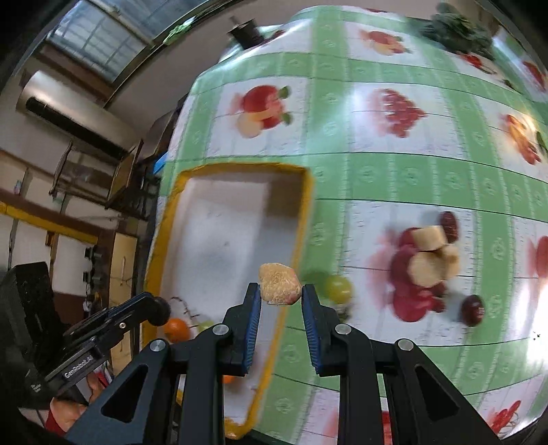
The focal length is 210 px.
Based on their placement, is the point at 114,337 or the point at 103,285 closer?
the point at 114,337

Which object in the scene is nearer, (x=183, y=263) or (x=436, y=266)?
(x=436, y=266)

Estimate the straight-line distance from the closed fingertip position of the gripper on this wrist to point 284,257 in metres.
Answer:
0.086

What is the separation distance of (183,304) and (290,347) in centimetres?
15.3

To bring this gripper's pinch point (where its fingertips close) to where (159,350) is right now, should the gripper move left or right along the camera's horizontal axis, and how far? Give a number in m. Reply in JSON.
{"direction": "left", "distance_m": 0.046}

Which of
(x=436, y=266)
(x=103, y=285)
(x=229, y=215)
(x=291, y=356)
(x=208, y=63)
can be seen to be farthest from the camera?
(x=103, y=285)

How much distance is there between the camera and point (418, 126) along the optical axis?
187 mm

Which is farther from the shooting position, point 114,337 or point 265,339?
point 265,339

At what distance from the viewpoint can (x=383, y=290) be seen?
0.172m

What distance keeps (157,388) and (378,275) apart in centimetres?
18.6

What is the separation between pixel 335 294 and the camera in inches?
6.83

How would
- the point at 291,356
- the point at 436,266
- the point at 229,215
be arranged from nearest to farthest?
the point at 436,266 → the point at 291,356 → the point at 229,215

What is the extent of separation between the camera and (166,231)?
0.844 feet

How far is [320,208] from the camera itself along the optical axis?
21.6 cm

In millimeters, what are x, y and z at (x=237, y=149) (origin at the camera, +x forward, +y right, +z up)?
(265, -57, 116)

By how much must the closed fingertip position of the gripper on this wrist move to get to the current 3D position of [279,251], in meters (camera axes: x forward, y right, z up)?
(0.088, -0.001, 0.020)

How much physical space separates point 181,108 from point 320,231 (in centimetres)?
122.8

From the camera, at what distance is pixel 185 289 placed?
0.255m

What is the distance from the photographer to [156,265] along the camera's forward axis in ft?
0.819

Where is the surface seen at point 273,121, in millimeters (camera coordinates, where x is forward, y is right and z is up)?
(254, -9, 153)

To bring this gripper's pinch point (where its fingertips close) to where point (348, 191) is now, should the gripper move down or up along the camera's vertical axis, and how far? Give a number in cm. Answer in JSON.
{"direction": "up", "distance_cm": 8.2}

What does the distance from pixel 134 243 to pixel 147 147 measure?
0.803 meters

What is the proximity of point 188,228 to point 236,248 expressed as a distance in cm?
8.7

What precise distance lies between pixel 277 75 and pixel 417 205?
26.4cm

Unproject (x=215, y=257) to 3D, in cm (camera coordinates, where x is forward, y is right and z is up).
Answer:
(24.6, -7.7, -2.7)

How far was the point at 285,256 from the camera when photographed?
214 mm

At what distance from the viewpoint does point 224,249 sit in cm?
24.4
